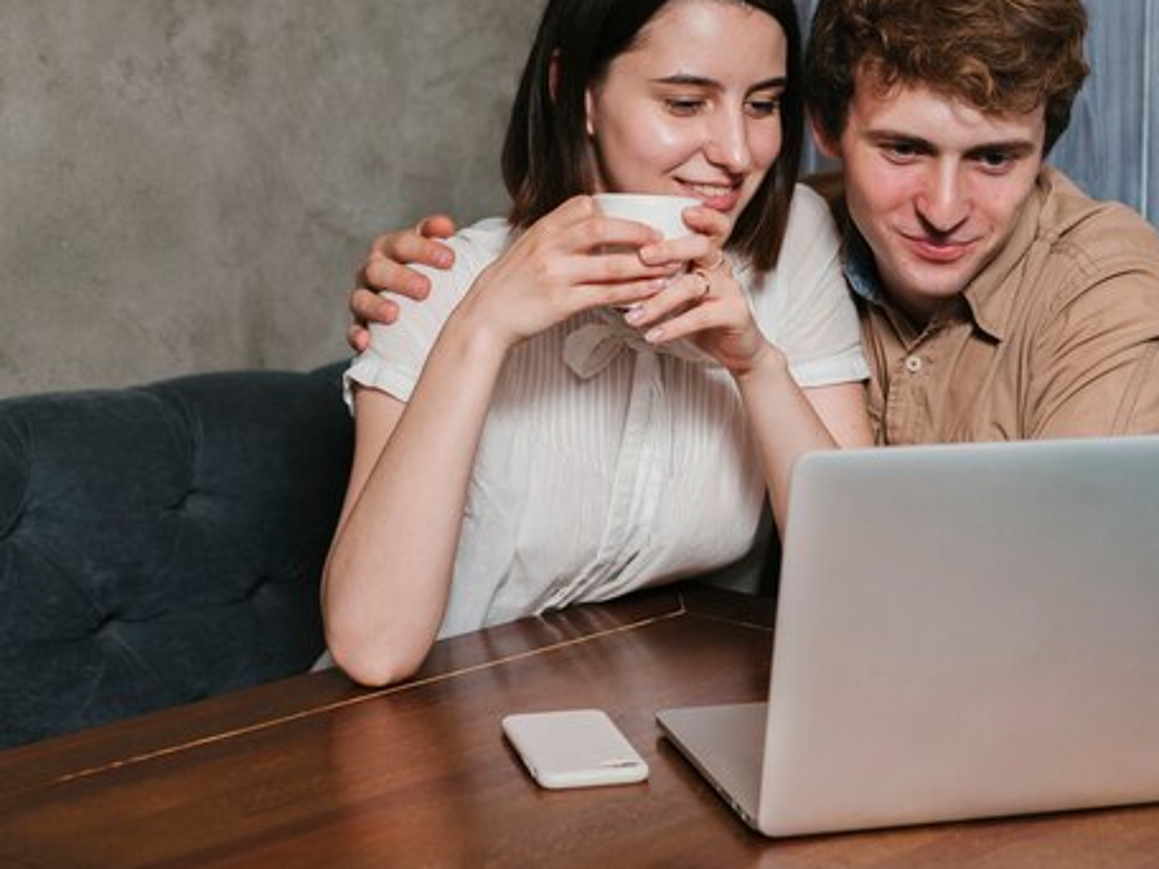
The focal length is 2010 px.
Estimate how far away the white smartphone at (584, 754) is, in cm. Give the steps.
Edges: (501, 720), (649, 776)
True size across the line of sight ≈ 10.5 cm
Size in pixels = √((649 - 501)² + (776 - 720)²) = 158 px
Distance = focal length × true size / size in pixels = 2010 × 10.5 / 158 = 133.6 cm
